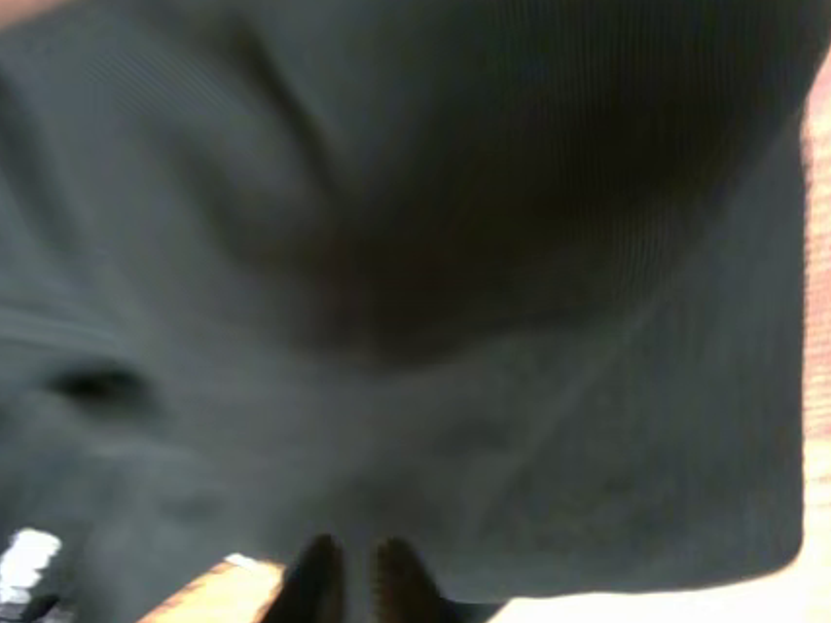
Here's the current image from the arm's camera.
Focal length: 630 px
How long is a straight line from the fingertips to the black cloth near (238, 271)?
3 inches

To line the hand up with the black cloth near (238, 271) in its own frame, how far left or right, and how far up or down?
left 1 inch, up 1 inch

